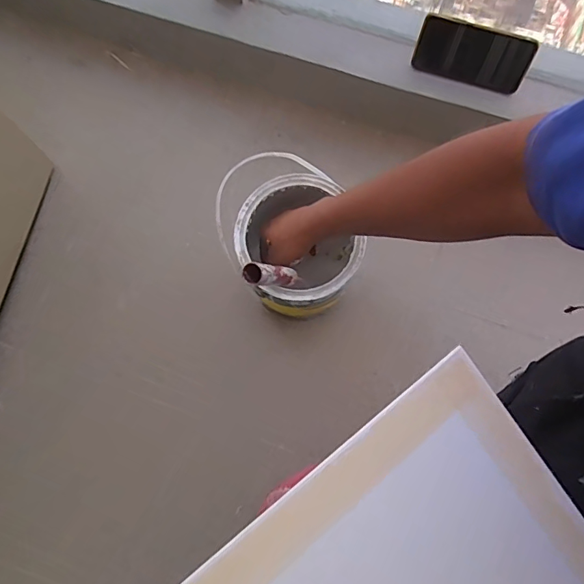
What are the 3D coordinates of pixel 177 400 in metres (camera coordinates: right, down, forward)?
(-0.182, 0.173, 0.727)

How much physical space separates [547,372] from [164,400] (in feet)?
1.806

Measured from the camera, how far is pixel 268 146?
2.634 ft

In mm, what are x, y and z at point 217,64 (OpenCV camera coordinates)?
(-129, -396, 790)

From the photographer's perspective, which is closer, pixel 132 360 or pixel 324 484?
pixel 324 484

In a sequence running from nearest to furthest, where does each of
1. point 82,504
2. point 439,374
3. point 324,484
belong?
point 324,484, point 439,374, point 82,504

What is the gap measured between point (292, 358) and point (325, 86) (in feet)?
1.487

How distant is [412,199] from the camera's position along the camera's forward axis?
16.55 inches

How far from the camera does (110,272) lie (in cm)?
76.7

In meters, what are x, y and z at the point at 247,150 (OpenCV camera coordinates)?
(-0.077, -0.243, 0.782)

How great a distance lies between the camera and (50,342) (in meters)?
0.755

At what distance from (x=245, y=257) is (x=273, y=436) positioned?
1.017 feet

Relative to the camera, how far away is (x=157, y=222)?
2.496 feet

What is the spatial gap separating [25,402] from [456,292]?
2.385ft

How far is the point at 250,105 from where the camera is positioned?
80.0 centimetres

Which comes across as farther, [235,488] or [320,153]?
[320,153]

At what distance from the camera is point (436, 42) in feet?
2.222

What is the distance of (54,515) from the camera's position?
686 mm

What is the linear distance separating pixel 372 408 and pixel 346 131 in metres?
0.482

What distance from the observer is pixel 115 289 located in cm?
76.2

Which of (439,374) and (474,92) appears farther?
(474,92)

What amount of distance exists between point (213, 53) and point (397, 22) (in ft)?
1.003

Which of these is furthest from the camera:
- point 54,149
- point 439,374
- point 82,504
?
point 54,149
